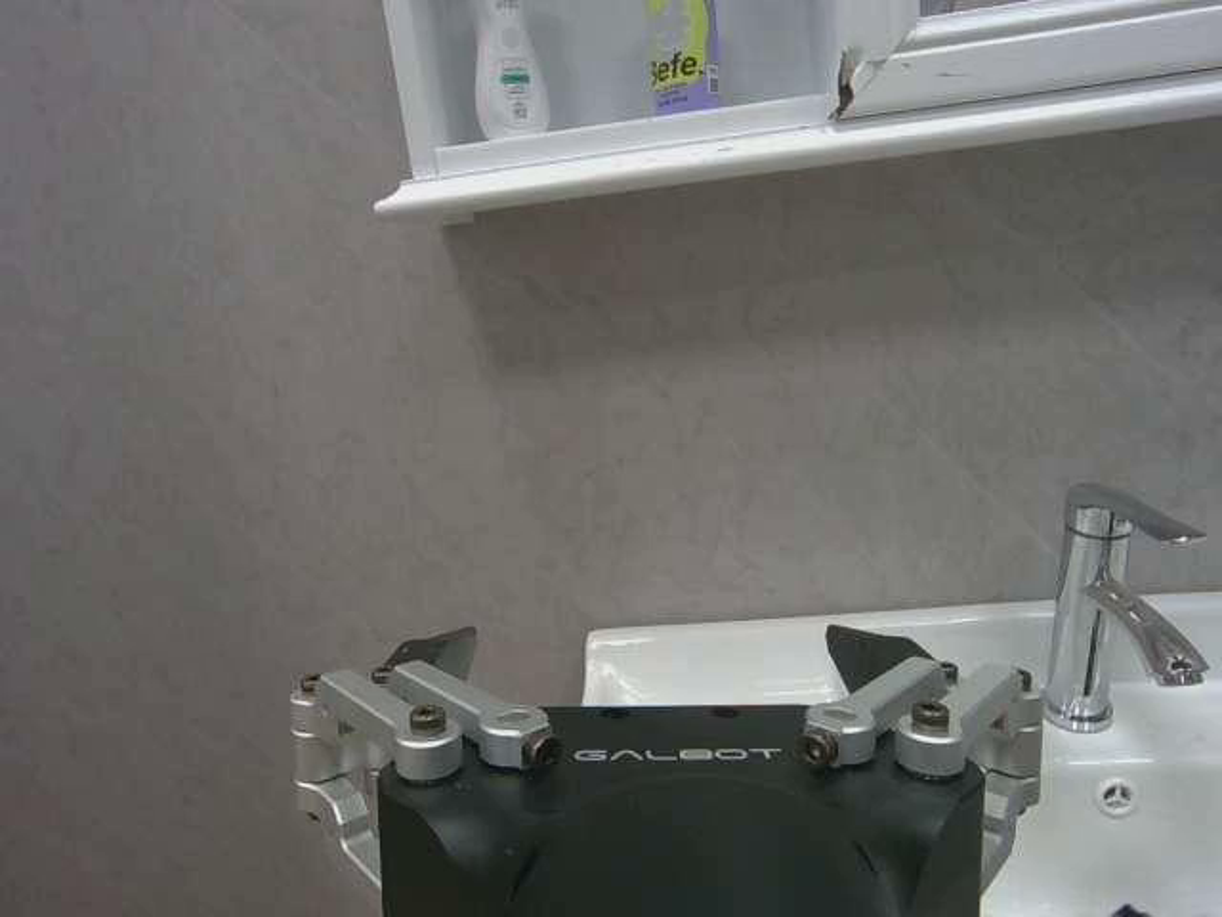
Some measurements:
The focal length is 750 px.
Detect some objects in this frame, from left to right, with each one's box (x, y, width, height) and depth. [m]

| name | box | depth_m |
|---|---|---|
| white wall cabinet | [376, 0, 846, 220] | 0.541 |
| white bottle | [470, 0, 80, 139] | 0.500 |
| white sink | [584, 594, 638, 323] | 0.540 |
| purple and yellow package | [647, 0, 73, 115] | 0.469 |
| chrome faucet | [1044, 483, 165, 249] | 0.517 |

